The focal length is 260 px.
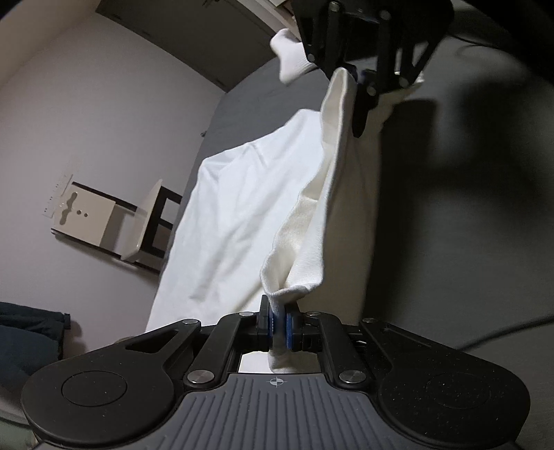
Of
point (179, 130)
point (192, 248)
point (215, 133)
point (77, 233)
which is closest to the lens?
point (192, 248)

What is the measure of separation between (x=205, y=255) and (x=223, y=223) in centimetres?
6.7

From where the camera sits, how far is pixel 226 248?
411 millimetres

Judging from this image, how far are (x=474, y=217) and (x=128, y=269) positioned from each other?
68.34 inches

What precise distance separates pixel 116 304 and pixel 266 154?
145.9 cm

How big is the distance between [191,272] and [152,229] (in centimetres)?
88.4

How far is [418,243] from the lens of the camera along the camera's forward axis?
209 mm

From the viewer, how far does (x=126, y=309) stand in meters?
1.425

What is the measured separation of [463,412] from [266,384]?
5.2cm

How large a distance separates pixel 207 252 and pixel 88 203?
1374 millimetres

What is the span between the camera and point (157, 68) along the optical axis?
1857 mm

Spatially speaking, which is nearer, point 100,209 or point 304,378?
point 304,378

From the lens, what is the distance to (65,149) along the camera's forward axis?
1238 millimetres

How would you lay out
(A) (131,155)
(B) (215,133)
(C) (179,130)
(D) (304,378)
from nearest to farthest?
1. (D) (304,378)
2. (B) (215,133)
3. (A) (131,155)
4. (C) (179,130)

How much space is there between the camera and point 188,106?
6.748 ft

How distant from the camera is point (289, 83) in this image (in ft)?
1.671

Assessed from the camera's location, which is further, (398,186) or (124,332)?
(124,332)

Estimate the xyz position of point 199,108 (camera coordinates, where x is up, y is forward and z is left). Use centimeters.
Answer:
(127.1, 215.1, 72.8)

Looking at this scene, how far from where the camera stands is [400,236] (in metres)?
0.224

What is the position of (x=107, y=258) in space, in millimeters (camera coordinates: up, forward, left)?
(-97, 1391, 1061)

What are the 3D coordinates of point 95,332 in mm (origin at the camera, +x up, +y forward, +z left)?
(-538, 1231, 1094)

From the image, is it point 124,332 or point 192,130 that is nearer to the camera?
point 124,332

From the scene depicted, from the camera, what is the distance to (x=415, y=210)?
0.727ft
